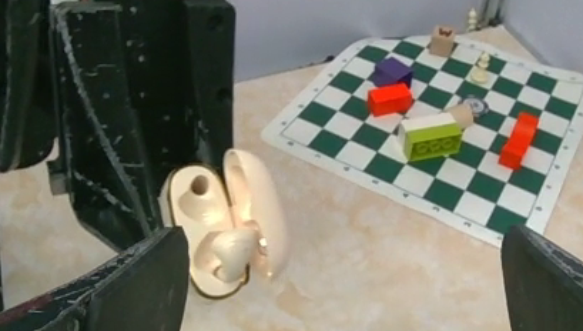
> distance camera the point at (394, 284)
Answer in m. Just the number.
0.59
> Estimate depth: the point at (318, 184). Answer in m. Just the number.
0.69
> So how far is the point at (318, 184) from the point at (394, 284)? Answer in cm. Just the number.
15
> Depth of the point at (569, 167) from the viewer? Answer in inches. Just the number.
27
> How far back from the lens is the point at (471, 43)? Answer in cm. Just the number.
87
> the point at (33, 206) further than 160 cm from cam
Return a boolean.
False
